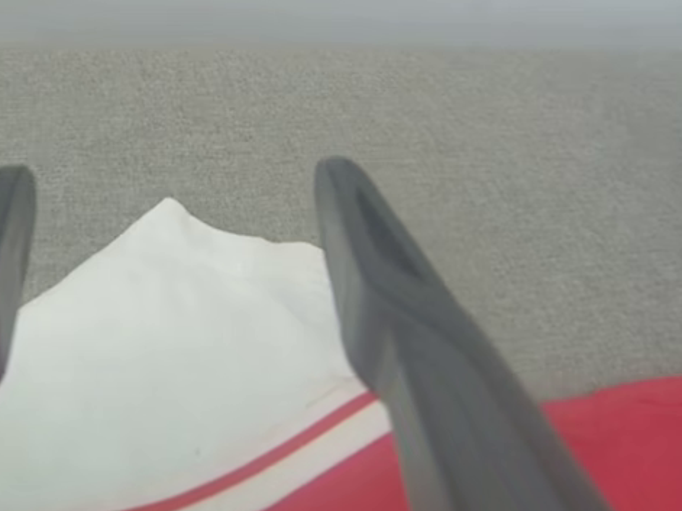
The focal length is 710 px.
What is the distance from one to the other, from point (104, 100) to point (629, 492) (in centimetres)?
24.6

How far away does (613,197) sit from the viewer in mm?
363

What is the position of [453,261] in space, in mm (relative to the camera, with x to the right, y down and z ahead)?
(44, 1, 304)

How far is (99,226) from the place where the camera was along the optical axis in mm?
260

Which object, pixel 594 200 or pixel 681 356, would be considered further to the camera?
pixel 594 200

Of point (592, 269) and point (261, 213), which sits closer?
point (261, 213)

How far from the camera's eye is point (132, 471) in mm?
216

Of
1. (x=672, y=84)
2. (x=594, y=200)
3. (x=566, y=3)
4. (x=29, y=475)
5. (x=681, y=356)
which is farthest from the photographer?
(x=566, y=3)

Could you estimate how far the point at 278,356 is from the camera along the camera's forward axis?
24.9 centimetres

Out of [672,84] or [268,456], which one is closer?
[268,456]

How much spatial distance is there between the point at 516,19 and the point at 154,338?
0.46 meters

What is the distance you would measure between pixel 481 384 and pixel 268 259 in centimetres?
19.4

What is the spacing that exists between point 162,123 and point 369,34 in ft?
0.94

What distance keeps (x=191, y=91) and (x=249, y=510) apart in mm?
186

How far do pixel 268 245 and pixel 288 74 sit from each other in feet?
0.41

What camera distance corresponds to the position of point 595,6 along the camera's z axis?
603 mm

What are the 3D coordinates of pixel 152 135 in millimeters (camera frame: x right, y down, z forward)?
(-81, -51, 298)

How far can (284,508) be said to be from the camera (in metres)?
0.23

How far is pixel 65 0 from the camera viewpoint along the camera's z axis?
17.50 inches

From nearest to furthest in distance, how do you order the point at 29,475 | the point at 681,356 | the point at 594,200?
1. the point at 29,475
2. the point at 681,356
3. the point at 594,200

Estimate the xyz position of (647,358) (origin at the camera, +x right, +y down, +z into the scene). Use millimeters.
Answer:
(115, 37, 307)

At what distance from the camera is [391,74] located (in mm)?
379

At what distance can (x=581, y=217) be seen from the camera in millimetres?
345
